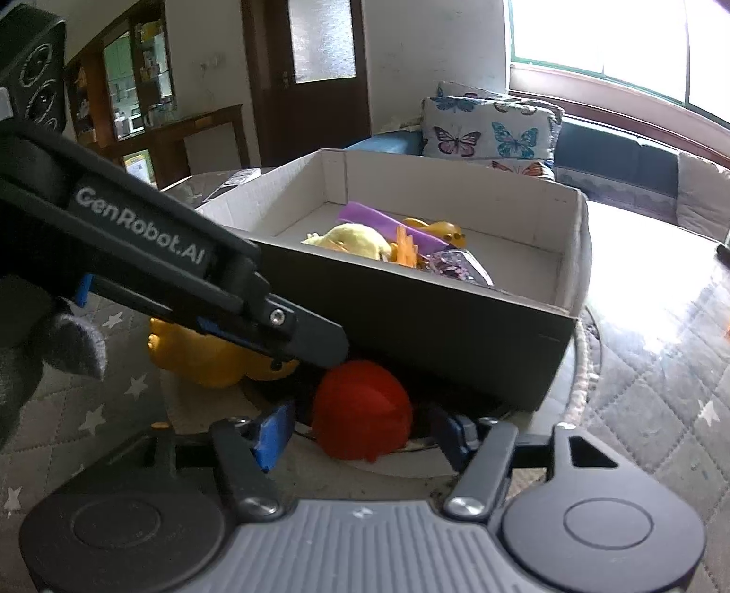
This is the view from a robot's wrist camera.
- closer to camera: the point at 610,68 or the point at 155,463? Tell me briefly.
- Closer: the point at 155,463
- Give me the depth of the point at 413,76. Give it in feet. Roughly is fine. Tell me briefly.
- Looks like 5 ft.
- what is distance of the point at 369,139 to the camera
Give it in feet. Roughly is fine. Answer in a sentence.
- Its depth is about 5 ft.
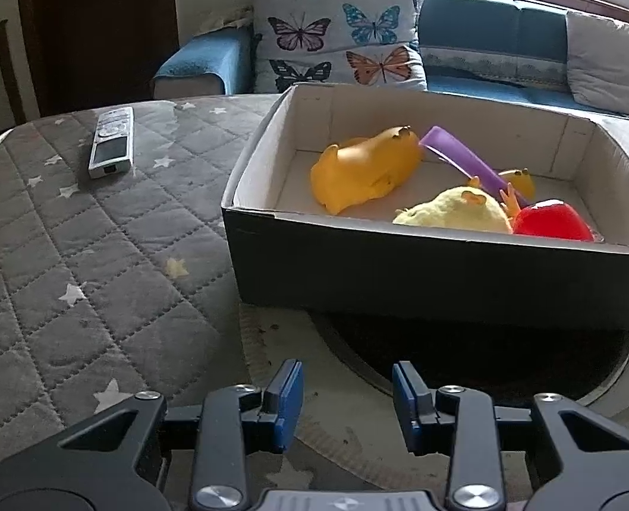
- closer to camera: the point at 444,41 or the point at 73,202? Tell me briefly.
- Closer: the point at 73,202
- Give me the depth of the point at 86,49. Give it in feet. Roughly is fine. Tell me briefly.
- Looks like 6 ft.
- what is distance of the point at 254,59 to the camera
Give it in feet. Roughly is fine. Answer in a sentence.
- Its depth is about 5 ft.
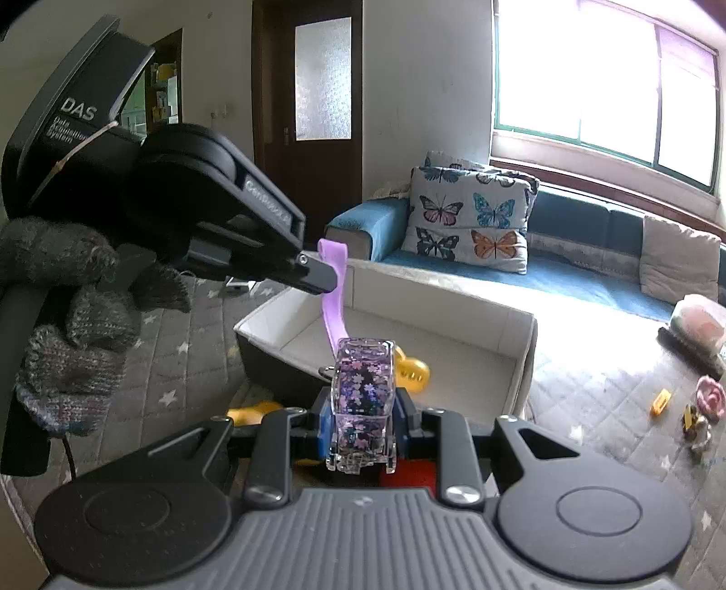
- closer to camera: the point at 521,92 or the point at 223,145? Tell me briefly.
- Closer: the point at 223,145
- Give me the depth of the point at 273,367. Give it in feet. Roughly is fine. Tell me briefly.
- Looks like 1 ft.
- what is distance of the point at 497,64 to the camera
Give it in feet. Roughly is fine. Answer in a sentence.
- Its depth is about 6 ft.
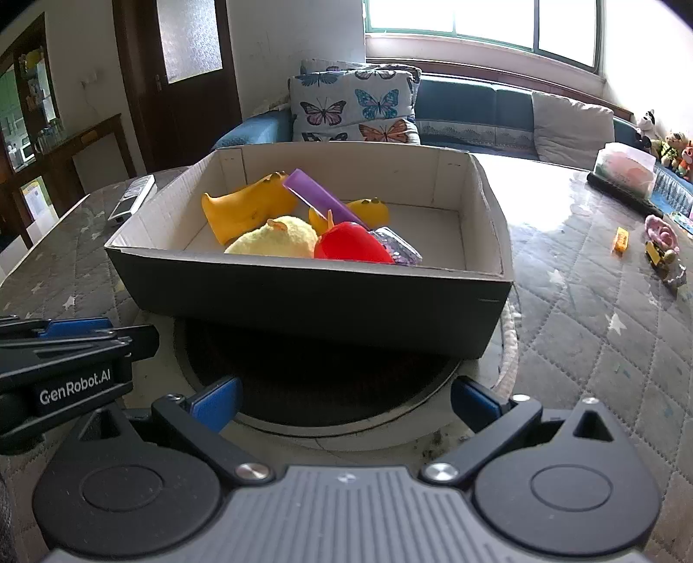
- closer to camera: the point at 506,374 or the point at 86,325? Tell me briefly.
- Closer: the point at 86,325
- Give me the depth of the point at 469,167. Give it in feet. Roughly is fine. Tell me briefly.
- Looks like 1 ft.
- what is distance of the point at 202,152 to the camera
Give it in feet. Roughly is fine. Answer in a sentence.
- Its depth is about 7 ft.
